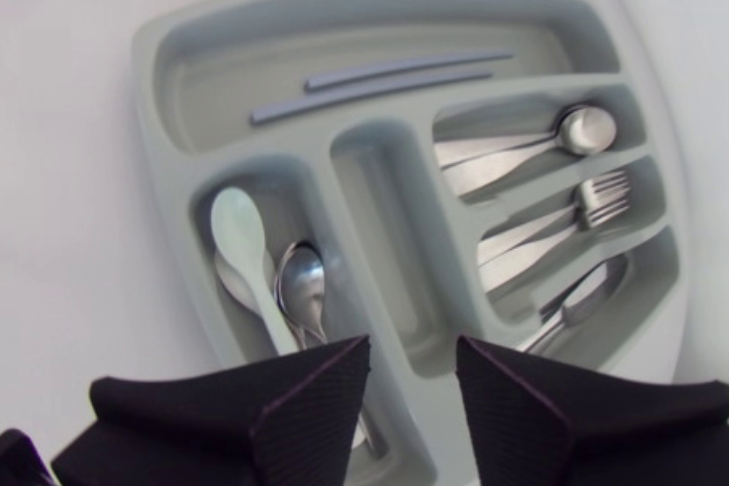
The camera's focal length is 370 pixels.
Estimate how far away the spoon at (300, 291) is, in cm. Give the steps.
Real span ≈ 4.2 cm
Endpoints: (299, 242), (301, 330)
Span in pixels = sqrt((301 - 299)^2 + (330 - 242)^2) = 88 px
Depth = focal length * real span / span in pixels = 370 * 4.2 / 88 = 17.7 cm
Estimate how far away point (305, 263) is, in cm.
16.5
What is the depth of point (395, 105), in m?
0.162
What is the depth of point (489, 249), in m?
0.232
